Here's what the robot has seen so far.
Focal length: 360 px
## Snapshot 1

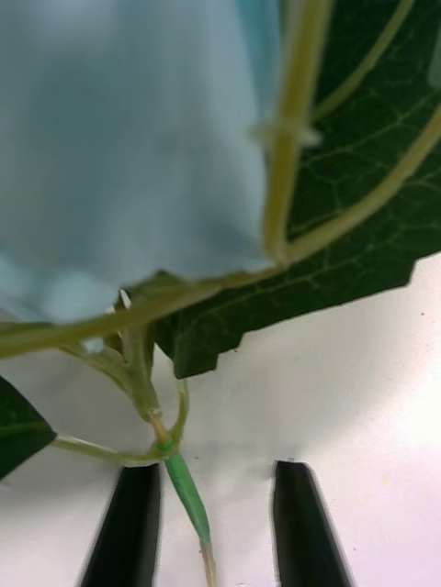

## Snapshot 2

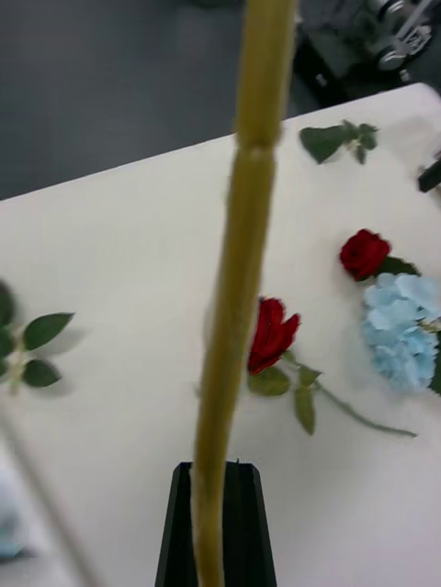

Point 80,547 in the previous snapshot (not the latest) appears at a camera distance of 0.11m.
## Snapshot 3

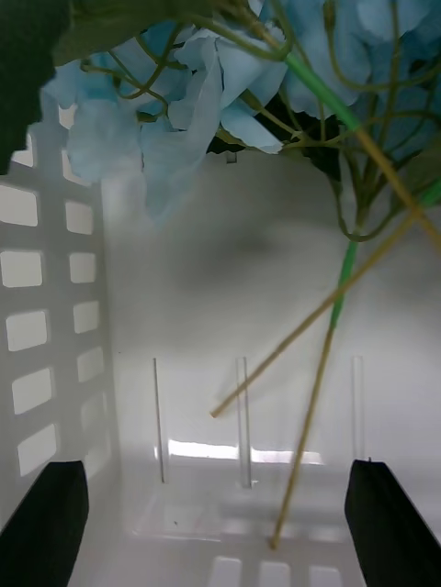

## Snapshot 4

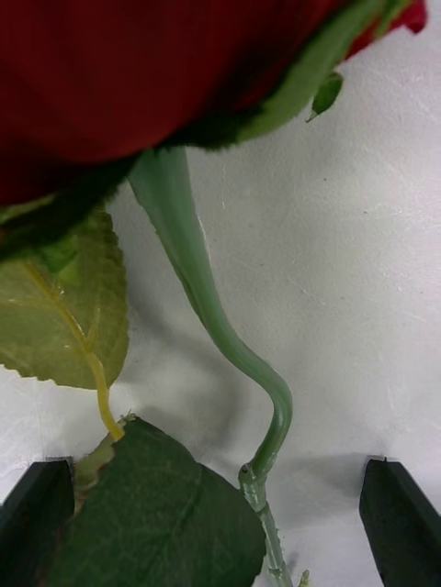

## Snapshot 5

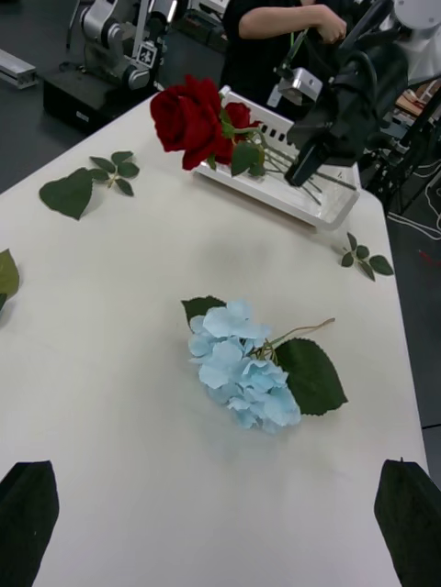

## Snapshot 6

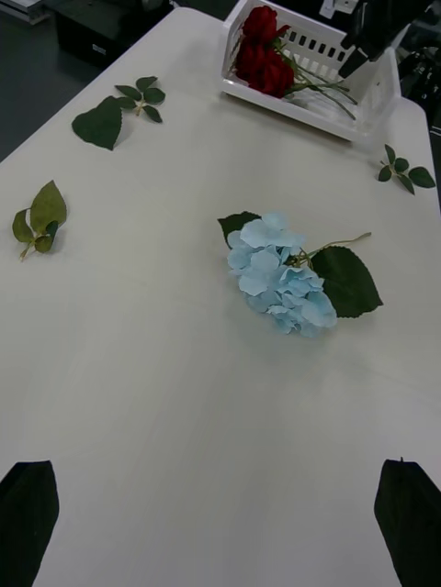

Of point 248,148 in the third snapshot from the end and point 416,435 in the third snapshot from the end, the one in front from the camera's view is point 248,148 in the third snapshot from the end.
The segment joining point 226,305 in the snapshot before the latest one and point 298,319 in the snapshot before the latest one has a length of 0.20m.
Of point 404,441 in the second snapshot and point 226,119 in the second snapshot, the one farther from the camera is point 226,119 in the second snapshot.
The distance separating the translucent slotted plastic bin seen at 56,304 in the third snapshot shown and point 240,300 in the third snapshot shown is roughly 0.09m.
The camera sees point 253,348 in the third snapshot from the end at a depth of 0.09m.
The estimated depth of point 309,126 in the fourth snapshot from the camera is 0.07m.
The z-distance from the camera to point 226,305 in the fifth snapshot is 0.44m.
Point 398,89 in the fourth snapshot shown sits 0.07m from the camera.
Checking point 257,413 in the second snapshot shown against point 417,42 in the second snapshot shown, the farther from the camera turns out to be point 417,42 in the second snapshot shown.
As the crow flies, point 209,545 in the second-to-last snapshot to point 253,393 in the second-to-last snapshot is 0.15m.
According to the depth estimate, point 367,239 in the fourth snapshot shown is 0.08m from the camera.
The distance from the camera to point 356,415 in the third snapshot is 0.19m.
